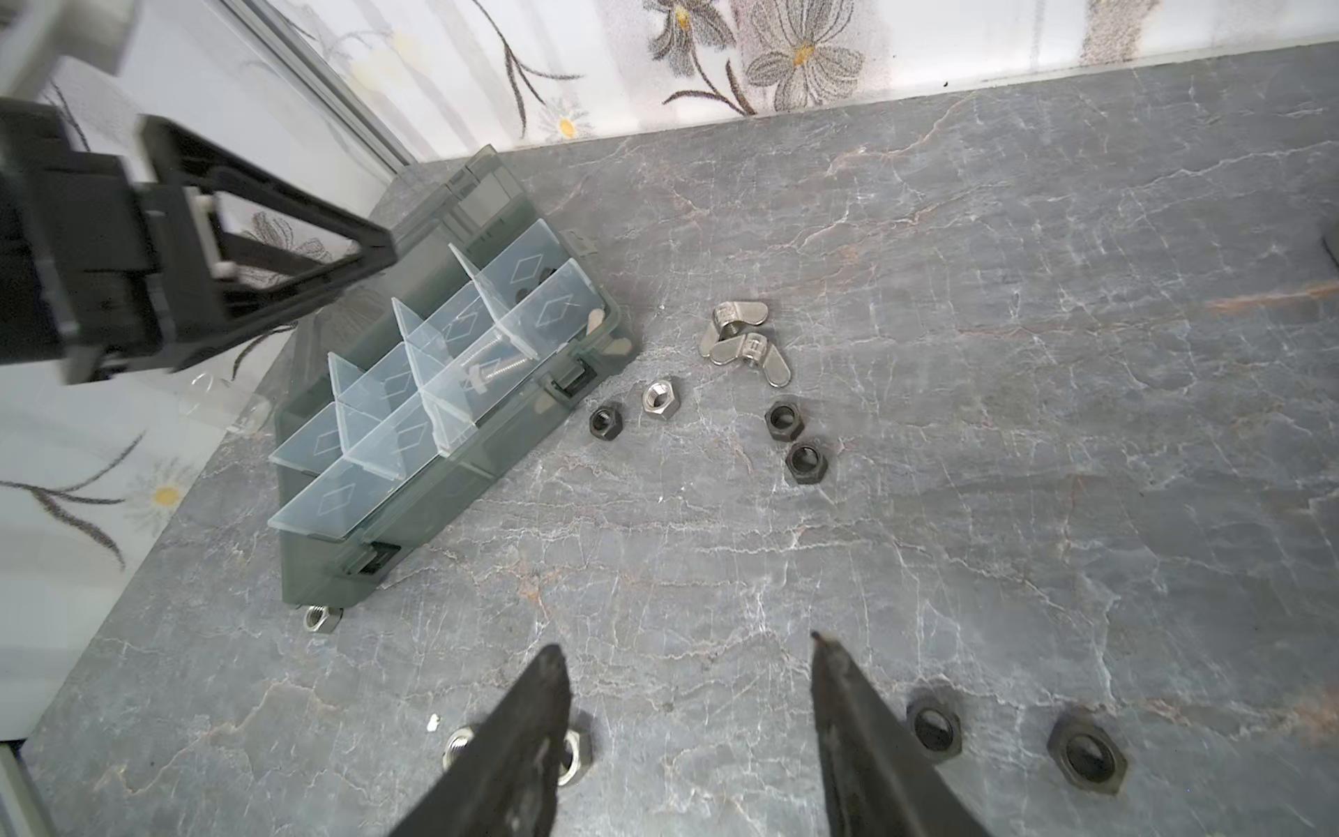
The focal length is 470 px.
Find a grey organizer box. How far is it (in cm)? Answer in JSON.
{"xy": [462, 388], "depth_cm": 36.3}
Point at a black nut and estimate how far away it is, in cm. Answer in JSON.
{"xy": [1090, 759], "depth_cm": 18.4}
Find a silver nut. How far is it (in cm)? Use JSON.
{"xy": [657, 399], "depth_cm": 33.6}
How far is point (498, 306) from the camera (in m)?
0.385
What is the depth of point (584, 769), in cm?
25.1
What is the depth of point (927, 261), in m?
0.306
